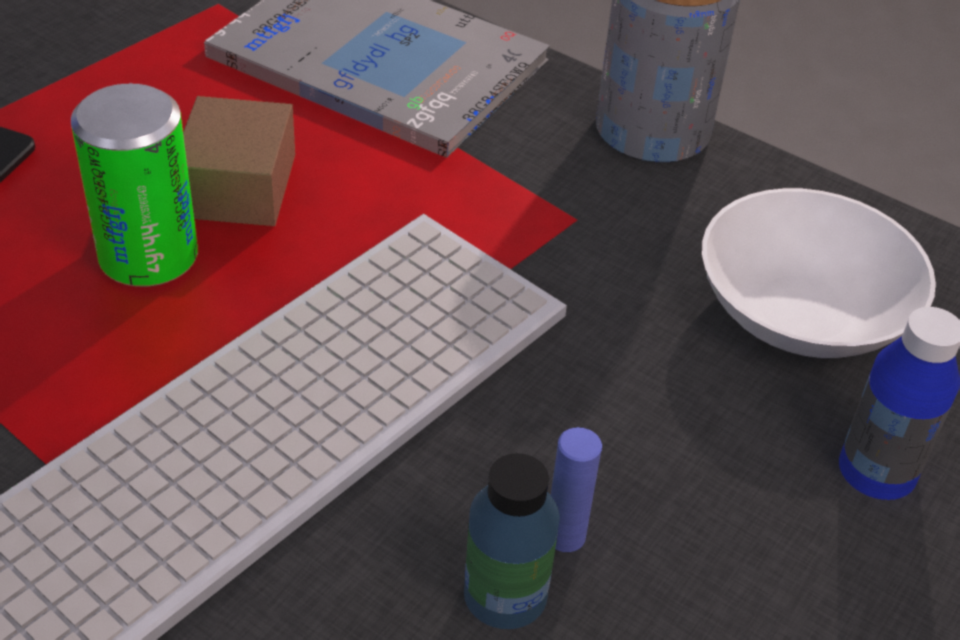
Do you think the spot at (678, 82) or the keyboard near (257, 439) is closer to the camera? the keyboard near (257, 439)
What depth does the camera see the bottle near (511, 544) at? Report lengths in metres. 0.679 metres
Say the depth of the box near (238, 159). Report lengths in metres. 0.927 metres
what depth is the spot at (770, 57) at
Report lengths in metres. 2.598 metres
Between the keyboard near (257, 439) and the box near (238, 159), what's the distance? Report lengths in metres. 0.228 metres
Straight-line distance, the spot at (770, 57) to the bowl near (816, 271)? Report lengths in metres. 1.753 metres
Identify whichever of the bowl near (816, 271) and the spot at (553, 540) lies farther from the camera. the bowl near (816, 271)
Distance of the spot at (488, 94) from the lens? Report lengths in metres. 1.051 metres
